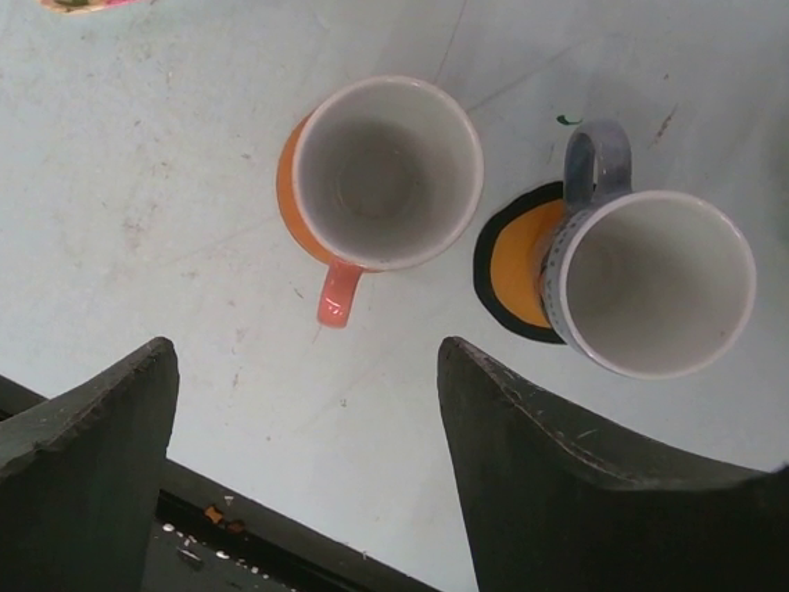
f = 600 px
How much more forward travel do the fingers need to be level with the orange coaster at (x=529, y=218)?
Estimated 13.3 cm.
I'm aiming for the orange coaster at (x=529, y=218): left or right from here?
From what I can see, right.
